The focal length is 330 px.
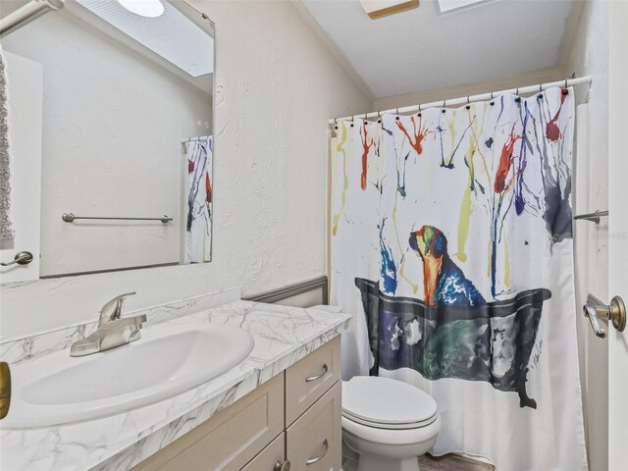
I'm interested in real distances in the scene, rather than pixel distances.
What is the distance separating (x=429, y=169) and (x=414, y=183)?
109mm

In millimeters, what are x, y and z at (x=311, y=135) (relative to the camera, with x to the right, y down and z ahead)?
(-15, -598, 1972)

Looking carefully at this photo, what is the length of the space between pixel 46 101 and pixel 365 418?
59.0 inches

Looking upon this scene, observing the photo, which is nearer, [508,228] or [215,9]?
[215,9]

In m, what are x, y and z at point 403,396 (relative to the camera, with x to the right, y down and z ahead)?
(0.41, 0.74, 1.51)

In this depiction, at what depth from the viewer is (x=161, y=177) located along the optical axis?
3.64ft

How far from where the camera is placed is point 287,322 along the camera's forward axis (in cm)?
101

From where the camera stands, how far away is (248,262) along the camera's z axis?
143 cm

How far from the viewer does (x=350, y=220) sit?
2.04 metres

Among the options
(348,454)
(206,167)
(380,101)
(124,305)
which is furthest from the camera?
(380,101)

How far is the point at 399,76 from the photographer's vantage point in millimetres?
2506

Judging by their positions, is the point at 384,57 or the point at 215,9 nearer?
the point at 215,9

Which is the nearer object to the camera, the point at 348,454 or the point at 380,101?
the point at 348,454

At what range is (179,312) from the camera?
109 centimetres

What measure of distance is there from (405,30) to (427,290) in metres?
1.52

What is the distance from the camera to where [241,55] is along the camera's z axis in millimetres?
1409

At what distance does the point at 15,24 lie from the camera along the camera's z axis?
49 centimetres

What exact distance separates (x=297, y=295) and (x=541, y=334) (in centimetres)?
121

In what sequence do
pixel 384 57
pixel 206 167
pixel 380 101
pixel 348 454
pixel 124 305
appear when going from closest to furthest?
1. pixel 124 305
2. pixel 206 167
3. pixel 348 454
4. pixel 384 57
5. pixel 380 101

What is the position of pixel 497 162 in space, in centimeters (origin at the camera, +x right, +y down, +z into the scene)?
(93, -37, 167)

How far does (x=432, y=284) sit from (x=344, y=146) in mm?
979

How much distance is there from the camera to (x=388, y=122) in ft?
6.29

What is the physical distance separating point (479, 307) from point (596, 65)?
1178 millimetres
